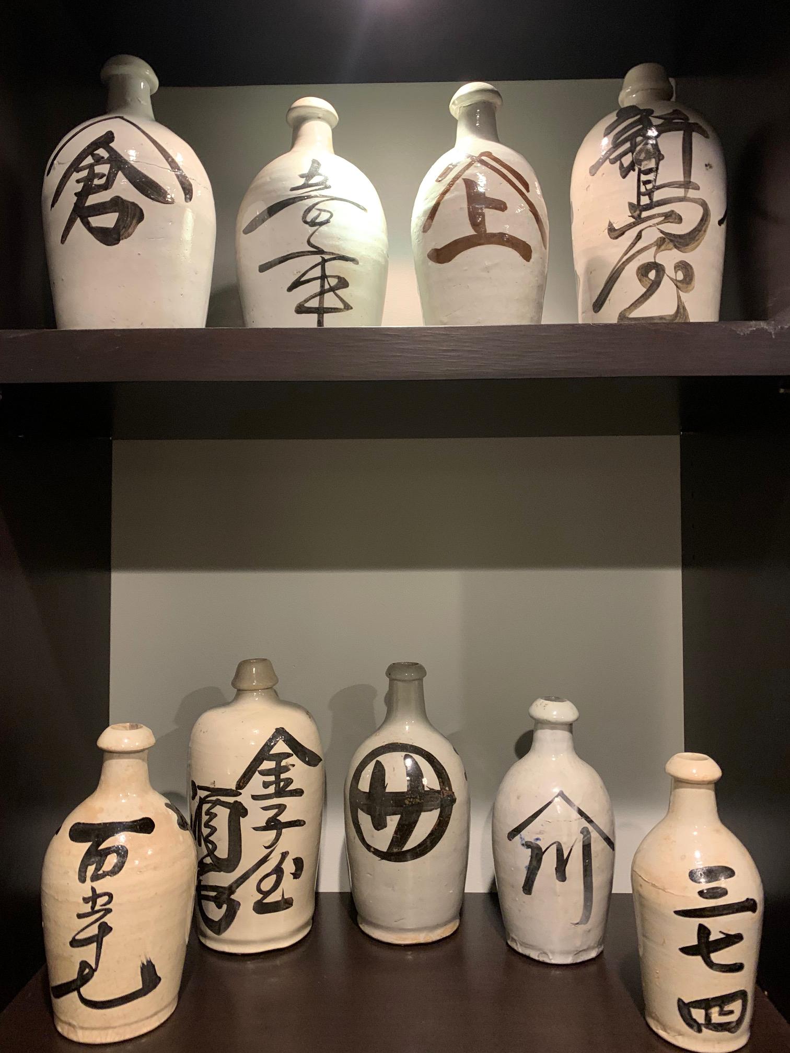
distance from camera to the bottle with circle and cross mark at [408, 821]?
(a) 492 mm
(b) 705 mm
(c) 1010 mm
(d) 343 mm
c

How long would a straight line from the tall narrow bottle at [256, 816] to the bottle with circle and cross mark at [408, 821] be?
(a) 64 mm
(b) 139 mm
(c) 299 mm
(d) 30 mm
b

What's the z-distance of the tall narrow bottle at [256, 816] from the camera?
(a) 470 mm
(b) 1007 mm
b

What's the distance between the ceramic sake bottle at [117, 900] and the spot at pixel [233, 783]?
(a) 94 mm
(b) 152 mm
b

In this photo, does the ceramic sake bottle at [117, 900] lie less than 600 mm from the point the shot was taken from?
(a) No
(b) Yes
a

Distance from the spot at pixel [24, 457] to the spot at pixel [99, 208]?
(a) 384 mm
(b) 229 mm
b

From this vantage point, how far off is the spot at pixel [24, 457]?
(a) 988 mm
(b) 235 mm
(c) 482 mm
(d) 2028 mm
a

